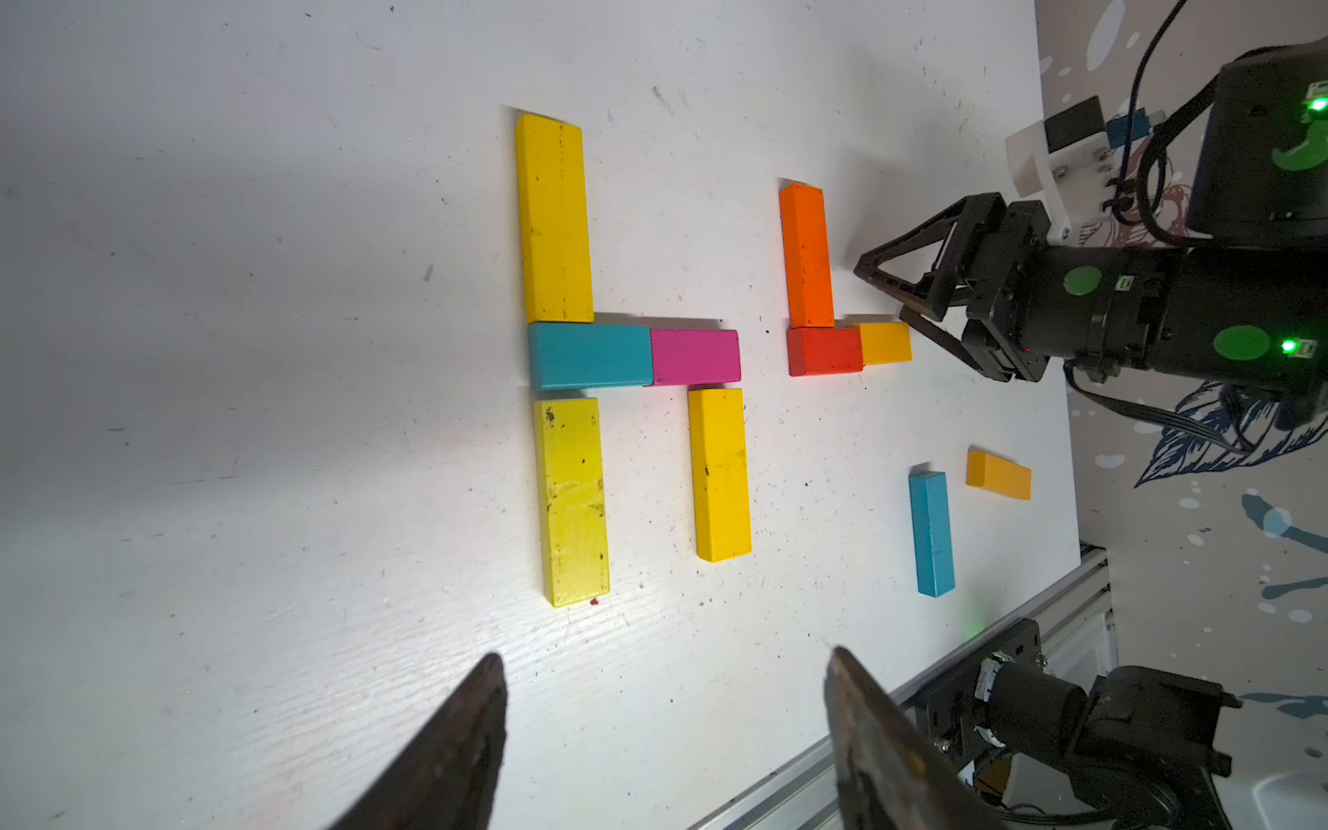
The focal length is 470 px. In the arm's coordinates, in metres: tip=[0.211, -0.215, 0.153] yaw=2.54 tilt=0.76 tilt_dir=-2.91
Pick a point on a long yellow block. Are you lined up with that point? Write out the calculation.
Long yellow block: pixel (574, 528)
Going straight down, the gripper lands at: (498, 546)
Offset right in the picture ≈ 0.030 m
Offset up in the picture ≈ 0.007 m
Picture right, in the arm's axes = (cos(yaw), sin(yaw)) = (cos(2.54), sin(2.54)) = (-0.824, 0.566)
Picture up, in the arm's axes = (-sin(yaw), cos(yaw)) = (-0.566, -0.824)
Move = offset right · picture right + offset up · picture up = 0.030 · (-0.824, 0.566) + 0.007 · (-0.566, -0.824) = (-0.029, 0.011) m
Goal = tip + move = (0.211, -0.215) + (-0.029, 0.011) = (0.182, -0.204) m
Distance to move = √((-0.029)² + 0.011²) = 0.031 m
Lined up (within 0.02 m)? 0.031 ≥ 0.02, so no
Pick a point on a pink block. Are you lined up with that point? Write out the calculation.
Pink block: pixel (694, 355)
Going straight down, the gripper lands at: (498, 546)
Offset right in the picture ≈ 0.097 m
Offset up in the picture ≈ 0.088 m
Picture right, in the arm's axes = (cos(yaw), sin(yaw)) = (cos(2.54), sin(2.54)) = (-0.824, 0.566)
Picture up, in the arm's axes = (-sin(yaw), cos(yaw)) = (-0.566, -0.824)
Move = offset right · picture right + offset up · picture up = 0.097 · (-0.824, 0.566) + 0.088 · (-0.566, -0.824) = (-0.130, -0.018) m
Goal = tip + move = (0.211, -0.215) + (-0.130, -0.018) = (0.081, -0.233) m
Distance to move = √((-0.130)² + (-0.018)²) = 0.131 m
Lined up (within 0.02 m)? 0.131 ≥ 0.02, so no
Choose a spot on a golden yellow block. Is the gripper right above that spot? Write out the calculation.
Golden yellow block: pixel (712, 404)
Going straight down, the gripper lands at: (498, 546)
Offset right in the picture ≈ 0.109 m
Offset up in the picture ≈ 0.064 m
Picture right, in the arm's axes = (cos(yaw), sin(yaw)) = (cos(2.54), sin(2.54)) = (-0.824, 0.566)
Picture up, in the arm's axes = (-sin(yaw), cos(yaw)) = (-0.566, -0.824)
Move = offset right · picture right + offset up · picture up = 0.109 · (-0.824, 0.566) + 0.064 · (-0.566, -0.824) = (-0.126, 0.009) m
Goal = tip + move = (0.211, -0.215) + (-0.126, 0.009) = (0.085, -0.206) m
Distance to move = √((-0.126)² + 0.009²) = 0.126 m
Lined up (within 0.02 m)? 0.126 ≥ 0.02, so no
